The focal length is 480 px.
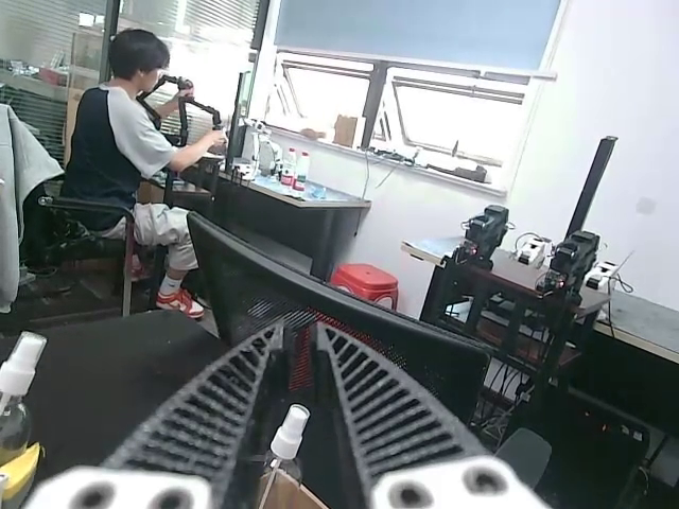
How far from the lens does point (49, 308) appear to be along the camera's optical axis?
178.7cm

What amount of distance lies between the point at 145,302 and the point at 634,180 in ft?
6.105

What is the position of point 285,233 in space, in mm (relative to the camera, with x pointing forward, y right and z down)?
(2278, -225, -73)

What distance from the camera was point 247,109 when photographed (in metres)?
2.728

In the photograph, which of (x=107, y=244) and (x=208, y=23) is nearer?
(x=107, y=244)

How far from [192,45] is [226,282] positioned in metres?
2.345

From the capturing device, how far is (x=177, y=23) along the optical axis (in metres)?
2.532

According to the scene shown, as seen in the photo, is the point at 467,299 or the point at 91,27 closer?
the point at 467,299

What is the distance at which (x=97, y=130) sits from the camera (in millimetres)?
1637

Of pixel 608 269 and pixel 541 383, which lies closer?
pixel 541 383

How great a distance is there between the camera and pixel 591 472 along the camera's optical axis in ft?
4.291

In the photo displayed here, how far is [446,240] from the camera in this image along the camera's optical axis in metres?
1.649

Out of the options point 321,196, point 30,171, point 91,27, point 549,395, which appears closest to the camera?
point 549,395

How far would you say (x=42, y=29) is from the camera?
90.67 inches

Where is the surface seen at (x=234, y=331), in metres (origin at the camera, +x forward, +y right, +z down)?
(0.705, -0.144, 0.121)

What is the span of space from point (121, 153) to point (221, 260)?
126.4 centimetres

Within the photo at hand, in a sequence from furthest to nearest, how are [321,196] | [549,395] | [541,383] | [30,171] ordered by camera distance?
[321,196], [30,171], [549,395], [541,383]

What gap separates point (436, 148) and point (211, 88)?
4.478 ft

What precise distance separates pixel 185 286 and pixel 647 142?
1778 millimetres

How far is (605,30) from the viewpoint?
5.448 feet

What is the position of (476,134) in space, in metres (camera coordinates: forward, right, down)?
(2.003, 0.598, -0.479)

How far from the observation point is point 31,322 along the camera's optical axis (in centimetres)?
166.8

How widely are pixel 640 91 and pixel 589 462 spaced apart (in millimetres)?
1180
